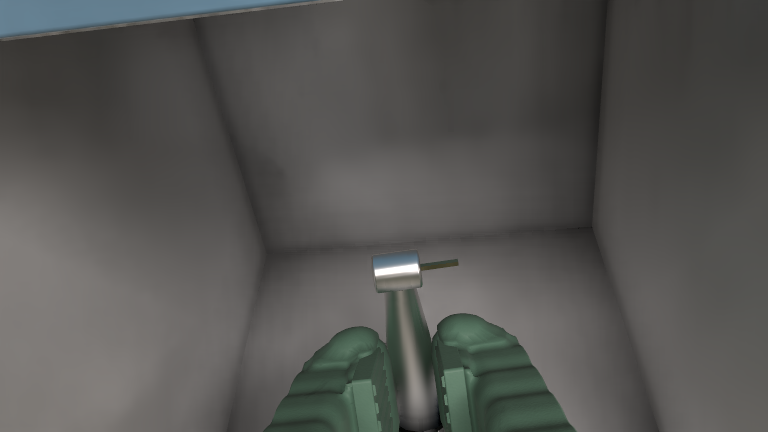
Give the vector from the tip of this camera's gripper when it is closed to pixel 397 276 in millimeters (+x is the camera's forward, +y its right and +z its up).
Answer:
(-27, -6, 38)

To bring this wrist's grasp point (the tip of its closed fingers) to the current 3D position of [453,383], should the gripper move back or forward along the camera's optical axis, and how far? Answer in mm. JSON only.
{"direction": "back", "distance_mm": 37}

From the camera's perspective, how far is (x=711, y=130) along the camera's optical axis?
19.3 centimetres

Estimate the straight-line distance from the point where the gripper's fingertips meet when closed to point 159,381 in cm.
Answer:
8.8

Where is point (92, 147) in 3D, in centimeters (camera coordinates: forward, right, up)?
(20.9, -8.7, 2.0)

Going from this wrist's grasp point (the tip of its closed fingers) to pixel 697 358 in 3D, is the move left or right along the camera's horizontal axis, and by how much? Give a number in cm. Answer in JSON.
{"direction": "right", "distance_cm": 8.9}

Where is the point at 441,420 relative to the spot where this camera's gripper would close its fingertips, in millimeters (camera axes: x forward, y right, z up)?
(-3, 8, -10)

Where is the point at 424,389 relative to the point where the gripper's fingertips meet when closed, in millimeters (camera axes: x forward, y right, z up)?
(2, 3, -1)

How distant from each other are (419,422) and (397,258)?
69mm

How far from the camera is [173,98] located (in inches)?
10.82

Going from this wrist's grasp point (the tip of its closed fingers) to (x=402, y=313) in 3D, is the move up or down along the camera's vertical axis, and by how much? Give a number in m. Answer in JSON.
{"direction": "up", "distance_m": 0.026}

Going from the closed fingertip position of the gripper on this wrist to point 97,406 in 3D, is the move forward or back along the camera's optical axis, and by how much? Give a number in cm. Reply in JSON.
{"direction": "back", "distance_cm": 2.8}

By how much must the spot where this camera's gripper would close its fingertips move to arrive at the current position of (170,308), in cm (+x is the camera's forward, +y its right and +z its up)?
(2.7, -8.7, 2.2)

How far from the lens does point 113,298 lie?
21.3 cm

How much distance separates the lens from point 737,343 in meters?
0.188

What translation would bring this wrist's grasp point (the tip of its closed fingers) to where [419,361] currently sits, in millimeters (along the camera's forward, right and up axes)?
(-6, 1, 9)

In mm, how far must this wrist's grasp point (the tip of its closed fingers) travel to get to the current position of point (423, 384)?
3

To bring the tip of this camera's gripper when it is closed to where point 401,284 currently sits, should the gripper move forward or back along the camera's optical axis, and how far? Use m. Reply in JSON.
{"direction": "back", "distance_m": 0.026}

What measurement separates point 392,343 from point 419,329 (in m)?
0.010
